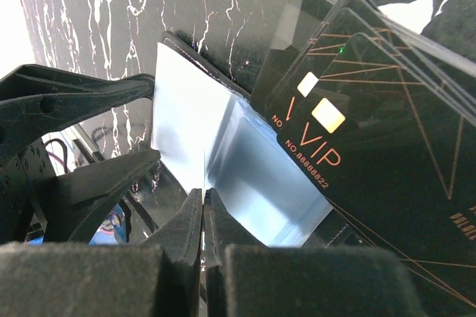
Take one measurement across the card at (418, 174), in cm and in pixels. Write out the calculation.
True size ≈ 5.1 cm
Opposite edges: (356, 231), (472, 126)
Size in the image = √((472 − 356)² + (231 − 126)²) = 156 px
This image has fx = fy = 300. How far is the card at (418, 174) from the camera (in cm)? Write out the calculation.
Distance = focal length × true size / size in the image = 300 × 5.1 / 156 = 9.8 cm
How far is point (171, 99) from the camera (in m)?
0.202
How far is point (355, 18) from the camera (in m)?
0.091
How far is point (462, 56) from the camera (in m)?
0.085
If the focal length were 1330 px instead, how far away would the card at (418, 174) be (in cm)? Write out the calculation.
Distance = focal length × true size / size in the image = 1330 × 5.1 / 156 = 43.5 cm
